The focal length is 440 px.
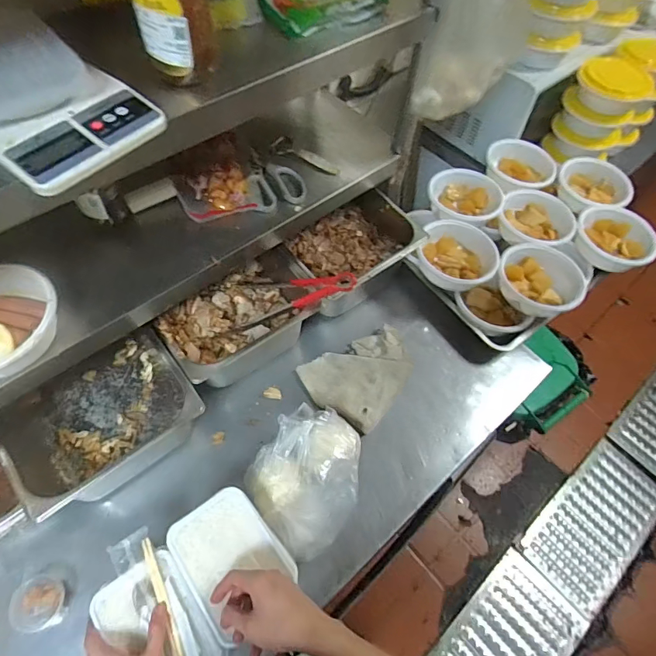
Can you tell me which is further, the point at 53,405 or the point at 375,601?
the point at 375,601

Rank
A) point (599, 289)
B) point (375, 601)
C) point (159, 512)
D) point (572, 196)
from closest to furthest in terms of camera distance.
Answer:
point (159, 512), point (572, 196), point (375, 601), point (599, 289)

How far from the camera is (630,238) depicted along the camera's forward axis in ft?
3.372

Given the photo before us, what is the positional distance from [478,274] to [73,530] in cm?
88.9

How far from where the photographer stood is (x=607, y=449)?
1.712 m

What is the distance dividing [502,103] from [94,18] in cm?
95.9

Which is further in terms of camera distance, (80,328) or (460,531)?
(460,531)

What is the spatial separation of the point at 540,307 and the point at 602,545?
116.7 cm

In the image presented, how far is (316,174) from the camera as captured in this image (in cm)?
82.5

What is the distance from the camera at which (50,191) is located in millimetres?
405

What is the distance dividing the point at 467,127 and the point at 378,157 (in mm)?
521

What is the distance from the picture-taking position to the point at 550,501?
1.602 metres

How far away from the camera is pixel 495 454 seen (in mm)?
1615

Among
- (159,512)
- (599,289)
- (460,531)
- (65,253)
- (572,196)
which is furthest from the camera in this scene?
(599,289)

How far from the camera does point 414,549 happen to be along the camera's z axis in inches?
57.76

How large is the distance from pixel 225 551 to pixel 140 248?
478 mm

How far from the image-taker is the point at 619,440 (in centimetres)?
178.7

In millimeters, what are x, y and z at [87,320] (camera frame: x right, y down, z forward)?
(-349, -11, 633)

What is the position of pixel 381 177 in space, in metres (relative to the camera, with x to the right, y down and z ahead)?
(0.108, -0.304, 0.887)

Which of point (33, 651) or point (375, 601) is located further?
point (375, 601)

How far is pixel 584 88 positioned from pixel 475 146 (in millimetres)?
284

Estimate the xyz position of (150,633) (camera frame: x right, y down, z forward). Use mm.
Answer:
(-216, 372, 532)

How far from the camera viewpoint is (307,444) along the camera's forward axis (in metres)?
0.702
